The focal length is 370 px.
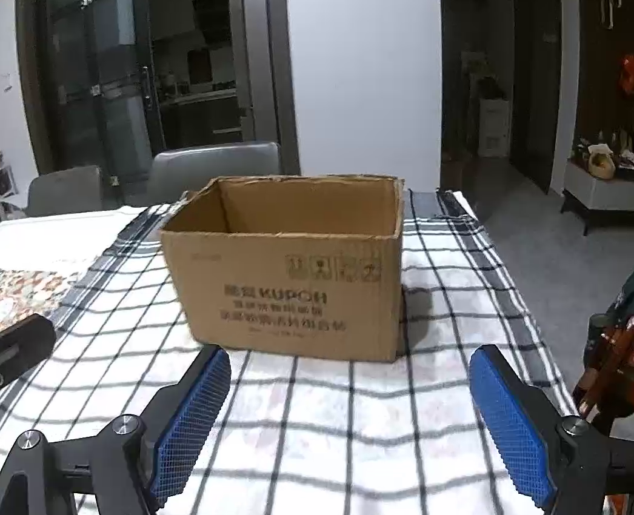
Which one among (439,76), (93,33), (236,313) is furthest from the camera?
(93,33)

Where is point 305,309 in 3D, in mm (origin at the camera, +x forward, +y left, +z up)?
(348, 11, -49)

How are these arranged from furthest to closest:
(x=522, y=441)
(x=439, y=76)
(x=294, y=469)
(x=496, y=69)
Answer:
1. (x=496, y=69)
2. (x=439, y=76)
3. (x=294, y=469)
4. (x=522, y=441)

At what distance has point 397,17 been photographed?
117.7 centimetres

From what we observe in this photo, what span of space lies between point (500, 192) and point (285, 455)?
273.2 cm

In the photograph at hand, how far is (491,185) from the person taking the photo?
105.58 inches

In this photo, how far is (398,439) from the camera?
29.0cm

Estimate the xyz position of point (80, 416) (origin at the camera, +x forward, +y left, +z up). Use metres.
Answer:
(0.323, 0.263, -0.174)

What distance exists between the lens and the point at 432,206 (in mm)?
689

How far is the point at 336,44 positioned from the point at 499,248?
4.452ft

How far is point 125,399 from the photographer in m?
0.347

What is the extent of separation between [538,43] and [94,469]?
331.8 cm

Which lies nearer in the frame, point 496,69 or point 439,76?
point 439,76

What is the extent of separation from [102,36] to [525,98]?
10.380ft

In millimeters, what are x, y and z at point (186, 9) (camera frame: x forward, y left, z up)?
(2975, 1364, 2446)

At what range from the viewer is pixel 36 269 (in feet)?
2.068

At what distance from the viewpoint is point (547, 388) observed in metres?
0.301

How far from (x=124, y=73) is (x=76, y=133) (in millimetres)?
481

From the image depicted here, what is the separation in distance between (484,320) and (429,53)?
1.220 m

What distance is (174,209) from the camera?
0.813 m

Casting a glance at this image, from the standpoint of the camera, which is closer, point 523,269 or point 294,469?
point 294,469

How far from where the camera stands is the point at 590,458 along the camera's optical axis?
0.060m
